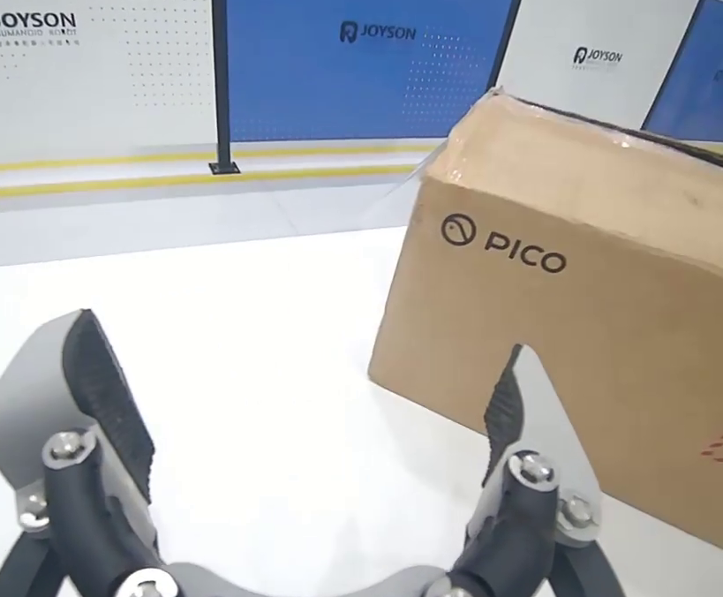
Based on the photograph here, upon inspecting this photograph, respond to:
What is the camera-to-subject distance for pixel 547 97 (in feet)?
8.76

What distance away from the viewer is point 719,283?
0.20 metres

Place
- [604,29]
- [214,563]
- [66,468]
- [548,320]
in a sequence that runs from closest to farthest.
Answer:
[66,468], [214,563], [548,320], [604,29]

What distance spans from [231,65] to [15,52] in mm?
845

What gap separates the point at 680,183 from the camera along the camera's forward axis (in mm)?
241

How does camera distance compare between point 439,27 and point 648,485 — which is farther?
point 439,27

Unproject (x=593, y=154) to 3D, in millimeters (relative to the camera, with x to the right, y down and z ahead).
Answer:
(127, -80, 254)

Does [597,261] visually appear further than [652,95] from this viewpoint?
No

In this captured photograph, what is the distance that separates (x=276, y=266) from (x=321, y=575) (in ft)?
0.95

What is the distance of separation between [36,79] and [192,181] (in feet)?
2.35

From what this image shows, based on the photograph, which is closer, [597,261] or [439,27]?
[597,261]

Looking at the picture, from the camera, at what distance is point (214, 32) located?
1718 mm

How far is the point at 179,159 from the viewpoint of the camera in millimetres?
1942

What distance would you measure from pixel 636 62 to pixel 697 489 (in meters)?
3.32

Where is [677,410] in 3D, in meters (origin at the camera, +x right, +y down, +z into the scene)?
(0.164, 0.058, 0.233)

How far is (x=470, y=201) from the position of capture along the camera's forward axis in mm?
223

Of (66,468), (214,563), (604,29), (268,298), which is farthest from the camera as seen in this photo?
(604,29)

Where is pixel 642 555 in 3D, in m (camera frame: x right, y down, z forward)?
(0.166, 0.152, 0.254)

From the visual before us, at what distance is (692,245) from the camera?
0.668 feet

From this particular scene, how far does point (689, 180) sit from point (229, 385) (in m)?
0.30

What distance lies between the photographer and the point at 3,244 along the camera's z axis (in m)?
1.34

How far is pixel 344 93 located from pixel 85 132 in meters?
1.22

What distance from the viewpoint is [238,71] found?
6.094 ft
